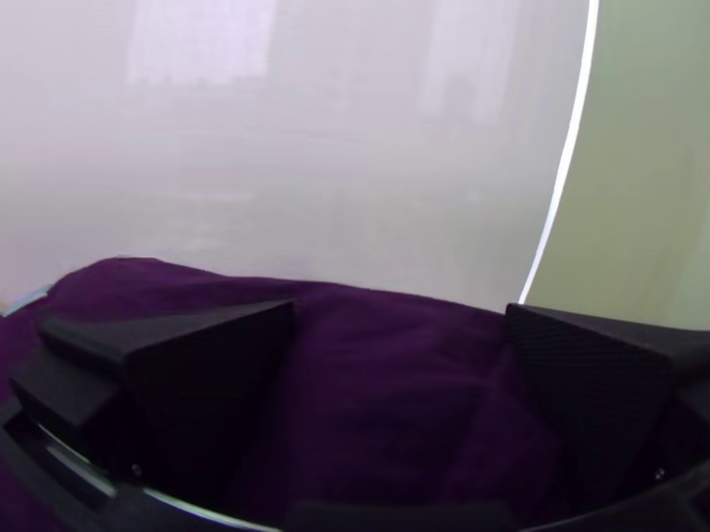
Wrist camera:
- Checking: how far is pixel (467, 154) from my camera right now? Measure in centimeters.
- roughly 45.1 cm
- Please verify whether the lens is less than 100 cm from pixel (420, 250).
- yes
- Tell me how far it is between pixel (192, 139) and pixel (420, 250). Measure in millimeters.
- roughly 361 mm
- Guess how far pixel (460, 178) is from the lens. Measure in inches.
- roughly 18.4 in
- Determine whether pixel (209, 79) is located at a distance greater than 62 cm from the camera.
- no
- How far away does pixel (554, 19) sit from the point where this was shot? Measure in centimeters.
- roughly 36.1 cm
